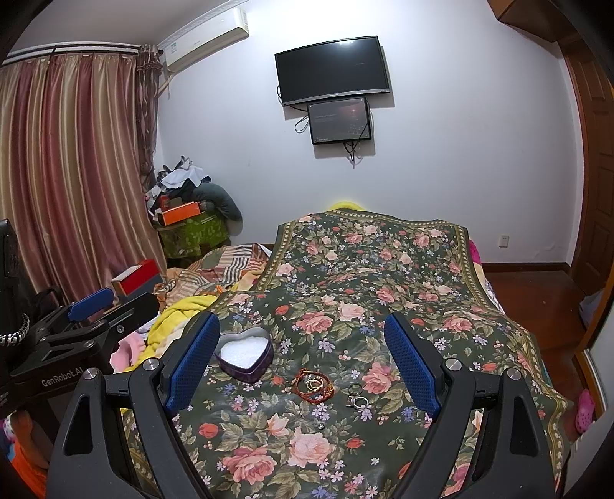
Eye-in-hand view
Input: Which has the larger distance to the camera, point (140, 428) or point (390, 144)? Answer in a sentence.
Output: Point (390, 144) is more distant.
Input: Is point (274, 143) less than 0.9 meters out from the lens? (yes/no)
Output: No
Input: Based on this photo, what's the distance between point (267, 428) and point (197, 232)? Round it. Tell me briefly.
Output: roughly 1.6 meters
